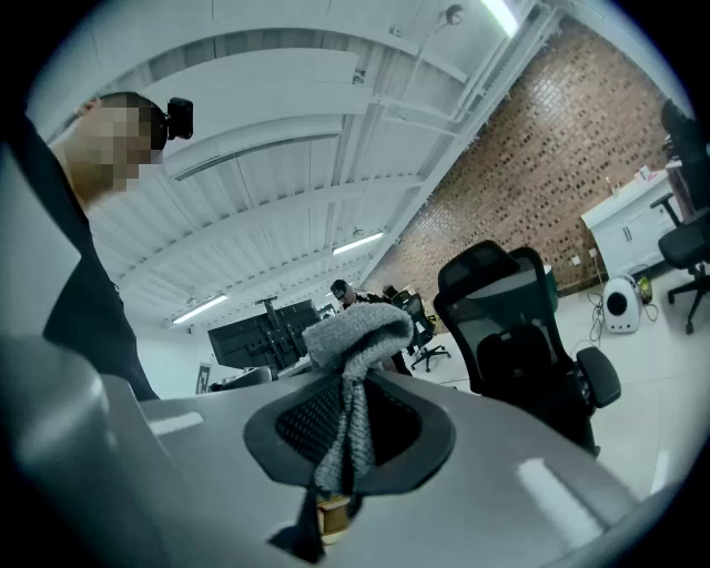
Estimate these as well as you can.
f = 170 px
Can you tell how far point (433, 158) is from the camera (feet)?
~7.7 feet.
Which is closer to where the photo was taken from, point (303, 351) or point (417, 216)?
Point (303, 351).
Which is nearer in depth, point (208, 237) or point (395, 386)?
Point (395, 386).
